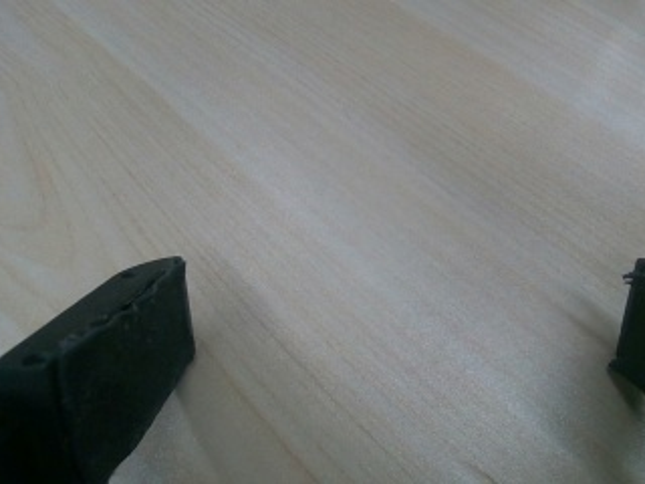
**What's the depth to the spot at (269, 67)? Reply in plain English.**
Roughly 14.0 cm.

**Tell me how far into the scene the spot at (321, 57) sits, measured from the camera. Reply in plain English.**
Depth: 14.0 cm.

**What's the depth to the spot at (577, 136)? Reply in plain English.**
I'd estimate 12.0 cm.

